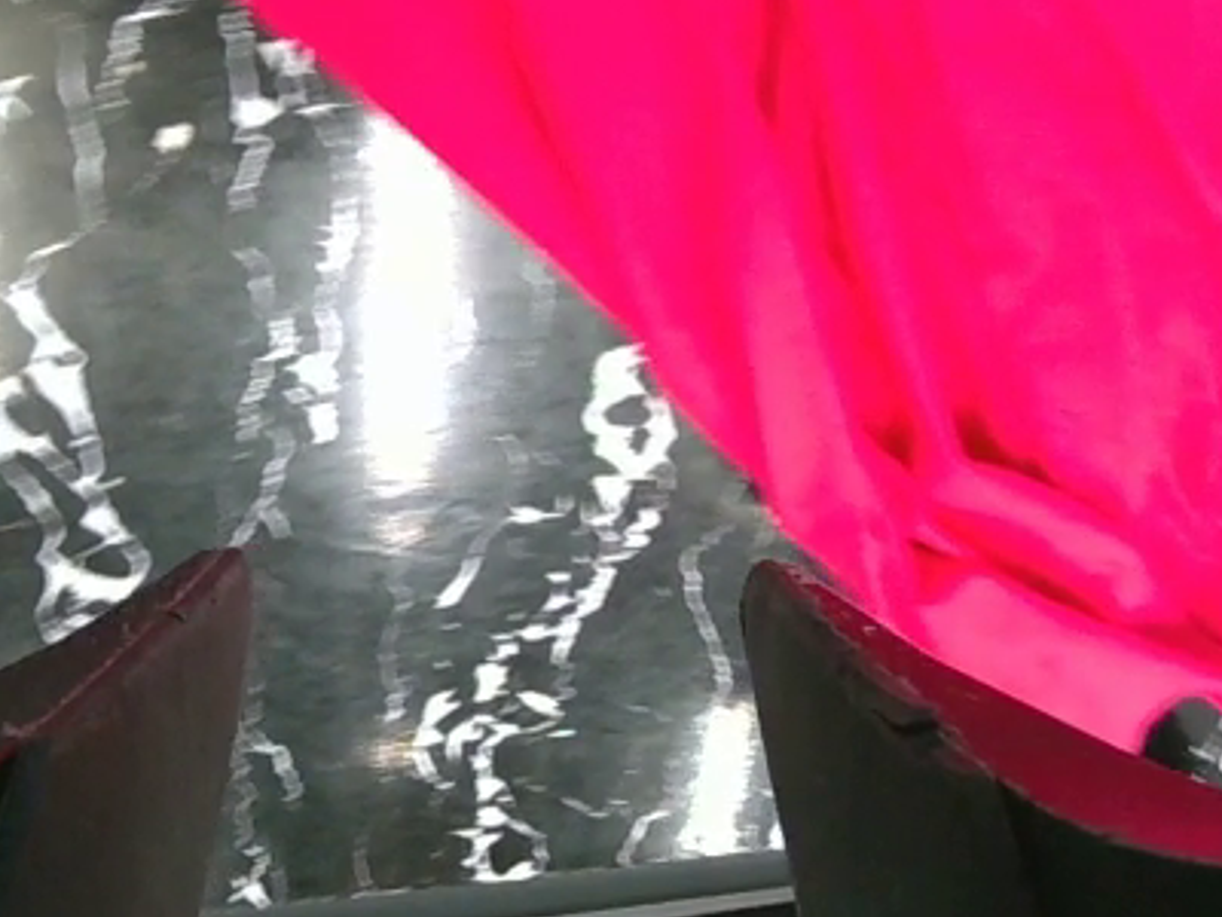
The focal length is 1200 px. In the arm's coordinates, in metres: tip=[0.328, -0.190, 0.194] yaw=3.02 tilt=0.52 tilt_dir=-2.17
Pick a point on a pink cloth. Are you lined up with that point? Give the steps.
Pink cloth: pixel (820, 13)
Going straight down, the gripper lands at: (328, 237)
Offset right in the image ≈ 0.122 m
Offset up in the image ≈ 0.057 m
Image right, in the arm's axes = (cos(yaw), sin(yaw)) = (cos(3.02), sin(3.02)) = (-0.993, 0.121)
Image up, in the arm's axes = (-sin(yaw), cos(yaw)) = (-0.121, -0.993)
Move = offset right * image right + offset up * image up = 0.122 * (-0.993, 0.121) + 0.057 * (-0.121, -0.993) = (-0.128, -0.042) m
Goal = tip + move = (0.328, -0.190) + (-0.128, -0.042) = (0.200, -0.232) m
Length of the move = sqrt((-0.128)^2 + (-0.042)^2) = 0.135 m
Lined up (within 0.02 m)? 0.135 >= 0.02, so no
